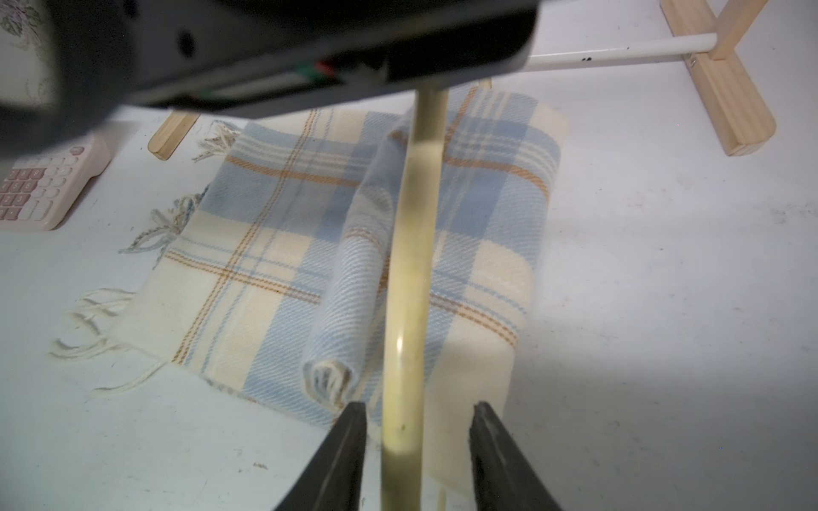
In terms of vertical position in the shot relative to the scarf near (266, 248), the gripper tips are further down.
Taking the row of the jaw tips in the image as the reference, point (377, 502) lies below it.
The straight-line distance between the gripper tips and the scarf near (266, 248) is 7.6 inches.
